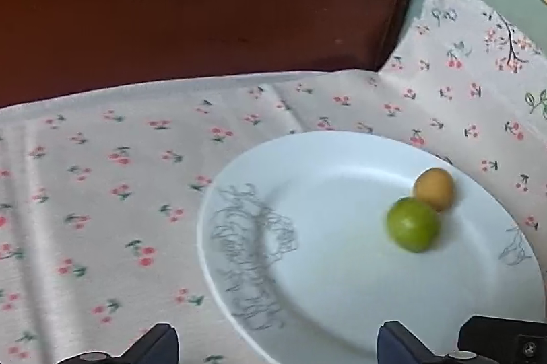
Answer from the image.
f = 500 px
What would you say the width of the green fruit is in millimeters? Tell me briefly.
Answer:
About 33 mm.
Say the depth of the white plate. Use millimeters. Answer in a sentence.
Answer:
Its depth is about 266 mm.
Please report the distance between the lens and the green fruit. Use millimeters. Tell me briefly.
Answer:
284 mm.
